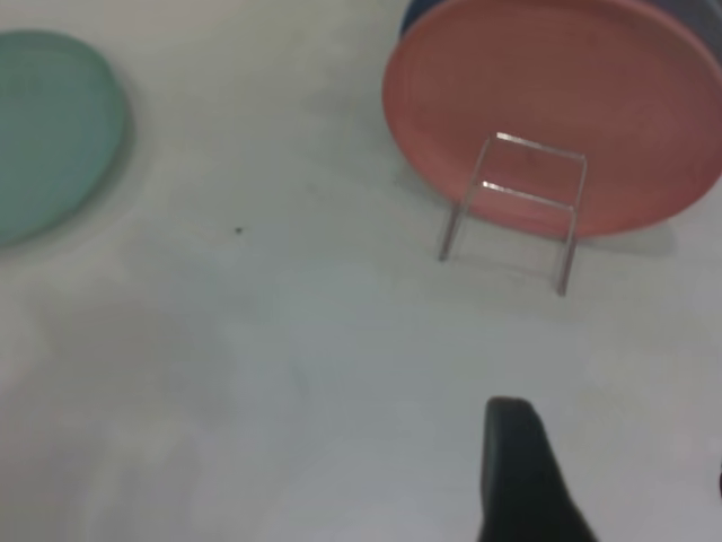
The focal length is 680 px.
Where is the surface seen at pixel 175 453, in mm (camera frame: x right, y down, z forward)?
(-115, 113, 442)

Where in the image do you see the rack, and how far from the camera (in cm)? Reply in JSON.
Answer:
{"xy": [513, 209], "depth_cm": 48.4}

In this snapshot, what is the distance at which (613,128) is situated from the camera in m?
0.416

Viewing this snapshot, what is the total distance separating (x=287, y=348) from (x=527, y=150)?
0.682ft

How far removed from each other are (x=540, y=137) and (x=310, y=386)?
0.220m

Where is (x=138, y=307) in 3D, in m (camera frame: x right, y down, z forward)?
(-0.154, 0.022, 0.488)

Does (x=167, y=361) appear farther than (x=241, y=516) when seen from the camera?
Yes

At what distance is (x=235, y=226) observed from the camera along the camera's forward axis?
510 mm

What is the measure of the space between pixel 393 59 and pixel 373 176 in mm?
122

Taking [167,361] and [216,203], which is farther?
[216,203]

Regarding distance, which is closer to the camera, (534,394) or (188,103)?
(534,394)

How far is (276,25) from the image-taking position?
592 millimetres

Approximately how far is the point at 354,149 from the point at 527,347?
0.200 meters

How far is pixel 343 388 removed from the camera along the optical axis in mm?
452

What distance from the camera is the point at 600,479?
0.417m

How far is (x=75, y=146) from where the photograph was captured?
54.6 cm

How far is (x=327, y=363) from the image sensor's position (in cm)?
46.0

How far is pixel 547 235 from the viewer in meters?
0.487
